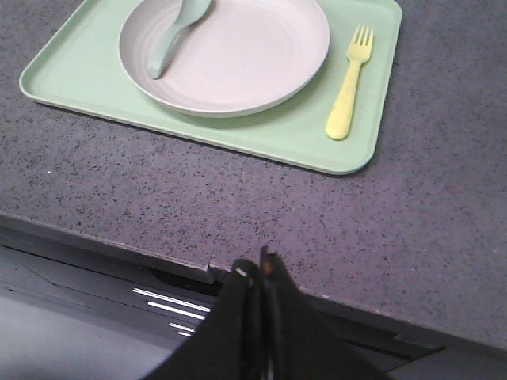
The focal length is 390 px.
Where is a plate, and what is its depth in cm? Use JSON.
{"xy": [254, 51], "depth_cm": 44.0}
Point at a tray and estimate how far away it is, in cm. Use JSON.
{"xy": [76, 74], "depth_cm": 43.6}
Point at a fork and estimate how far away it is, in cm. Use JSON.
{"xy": [360, 47], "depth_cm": 43.7}
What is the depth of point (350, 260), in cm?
31.6
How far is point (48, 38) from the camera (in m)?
0.47
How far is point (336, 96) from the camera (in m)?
0.41
